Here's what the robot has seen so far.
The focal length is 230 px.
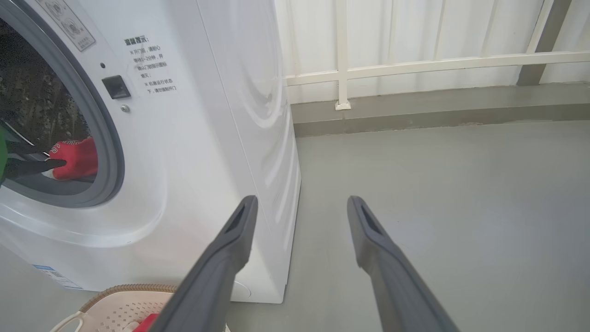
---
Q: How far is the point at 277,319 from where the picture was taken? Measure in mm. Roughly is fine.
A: ~427 mm
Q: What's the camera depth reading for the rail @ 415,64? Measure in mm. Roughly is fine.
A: ~866 mm
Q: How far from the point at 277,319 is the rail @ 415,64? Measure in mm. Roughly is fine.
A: ~959 mm
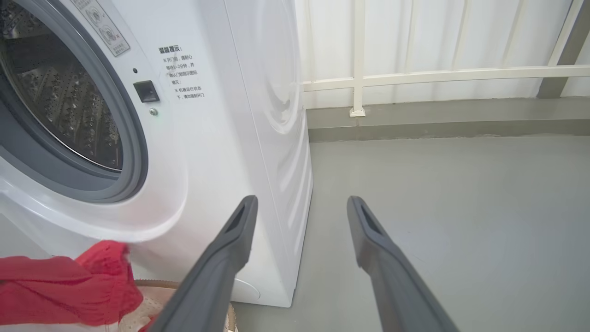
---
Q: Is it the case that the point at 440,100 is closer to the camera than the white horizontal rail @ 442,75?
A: no
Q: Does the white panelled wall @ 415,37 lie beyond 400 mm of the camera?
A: yes
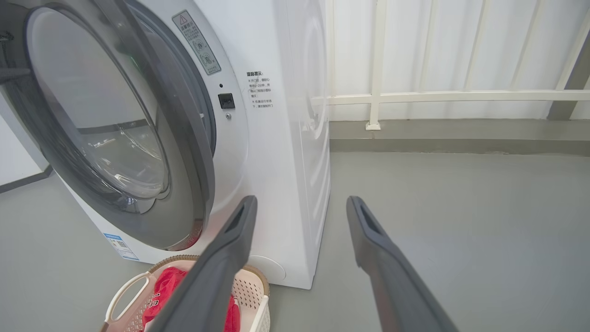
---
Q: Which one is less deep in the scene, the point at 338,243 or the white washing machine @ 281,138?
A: the white washing machine @ 281,138
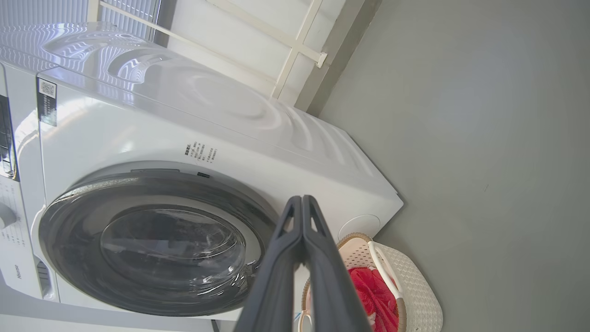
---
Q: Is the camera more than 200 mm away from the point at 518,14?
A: yes
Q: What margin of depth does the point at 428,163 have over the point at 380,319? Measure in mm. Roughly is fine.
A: ~114 mm
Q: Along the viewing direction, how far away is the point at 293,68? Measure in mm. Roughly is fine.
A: ~1093 mm
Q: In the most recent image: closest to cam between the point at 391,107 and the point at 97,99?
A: the point at 97,99
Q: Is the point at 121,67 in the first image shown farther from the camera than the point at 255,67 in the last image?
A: no
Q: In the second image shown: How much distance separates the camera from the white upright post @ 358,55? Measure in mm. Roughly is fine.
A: ~835 mm
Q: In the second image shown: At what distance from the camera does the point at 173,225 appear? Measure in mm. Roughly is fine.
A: ~328 mm
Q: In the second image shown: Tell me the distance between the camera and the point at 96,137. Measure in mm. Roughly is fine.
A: ~489 mm
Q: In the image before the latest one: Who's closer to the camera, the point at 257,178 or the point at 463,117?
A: the point at 257,178
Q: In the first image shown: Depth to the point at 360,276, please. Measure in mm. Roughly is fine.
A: ~471 mm
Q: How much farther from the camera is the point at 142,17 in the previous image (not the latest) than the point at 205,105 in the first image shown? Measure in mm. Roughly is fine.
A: 75 mm
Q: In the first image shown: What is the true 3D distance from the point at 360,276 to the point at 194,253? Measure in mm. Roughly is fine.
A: ~332 mm
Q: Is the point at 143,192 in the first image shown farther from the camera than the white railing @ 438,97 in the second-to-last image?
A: no
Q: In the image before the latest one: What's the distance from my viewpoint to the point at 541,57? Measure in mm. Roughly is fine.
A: ~832 mm
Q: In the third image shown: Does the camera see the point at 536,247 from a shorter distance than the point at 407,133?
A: yes
